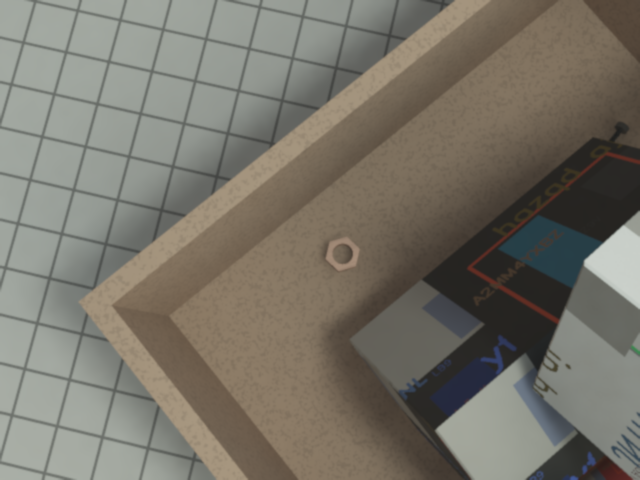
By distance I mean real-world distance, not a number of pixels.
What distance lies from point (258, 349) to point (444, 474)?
11.5 centimetres

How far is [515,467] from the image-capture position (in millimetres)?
327

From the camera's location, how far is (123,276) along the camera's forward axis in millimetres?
324

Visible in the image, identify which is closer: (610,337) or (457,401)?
(610,337)

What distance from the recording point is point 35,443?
434 millimetres

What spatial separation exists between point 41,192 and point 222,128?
0.339 ft

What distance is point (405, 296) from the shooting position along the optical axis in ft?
1.28

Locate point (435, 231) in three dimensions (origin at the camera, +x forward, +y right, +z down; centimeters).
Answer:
(44.3, 6.1, -0.5)

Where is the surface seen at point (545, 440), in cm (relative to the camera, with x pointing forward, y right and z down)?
(32.8, 8.9, 7.9)

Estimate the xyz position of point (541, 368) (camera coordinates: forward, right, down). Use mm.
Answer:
(298, 79, 46)

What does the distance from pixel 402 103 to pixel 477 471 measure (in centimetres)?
17.0

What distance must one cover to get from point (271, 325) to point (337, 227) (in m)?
0.06

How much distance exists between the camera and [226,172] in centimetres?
45.1

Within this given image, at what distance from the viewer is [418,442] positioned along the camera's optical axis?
42.9cm

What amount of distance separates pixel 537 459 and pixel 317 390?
0.14m

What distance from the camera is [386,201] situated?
44.5cm

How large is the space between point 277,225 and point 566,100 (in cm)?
17.0

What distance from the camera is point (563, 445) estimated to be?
13.07 inches

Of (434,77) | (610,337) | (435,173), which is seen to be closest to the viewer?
(610,337)

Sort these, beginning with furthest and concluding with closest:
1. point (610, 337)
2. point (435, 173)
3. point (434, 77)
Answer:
1. point (435, 173)
2. point (434, 77)
3. point (610, 337)

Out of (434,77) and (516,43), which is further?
(516,43)

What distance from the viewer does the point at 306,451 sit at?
429 millimetres
